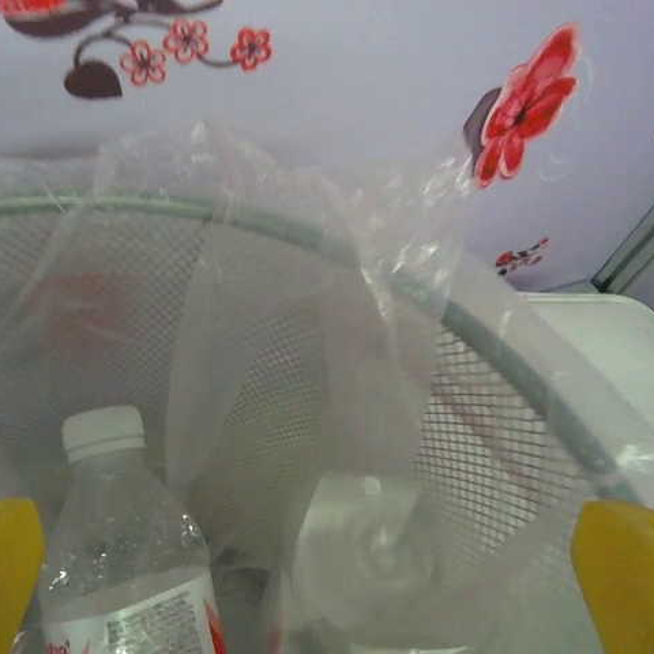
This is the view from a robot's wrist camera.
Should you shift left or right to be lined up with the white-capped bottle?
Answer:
The answer is left.
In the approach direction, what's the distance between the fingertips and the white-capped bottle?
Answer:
0.052 metres.
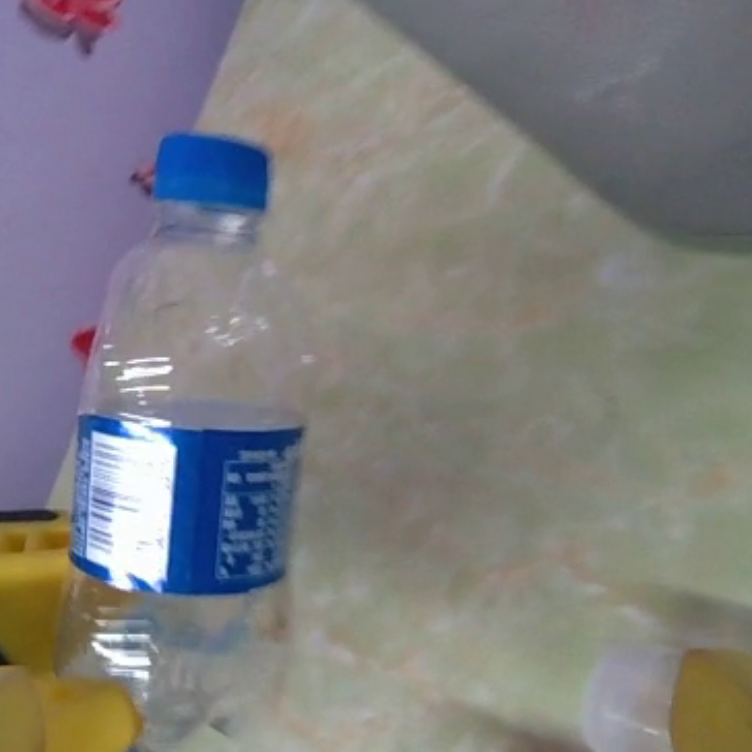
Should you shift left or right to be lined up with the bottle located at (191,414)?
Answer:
The answer is left.
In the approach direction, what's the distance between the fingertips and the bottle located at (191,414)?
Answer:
0.106 metres.
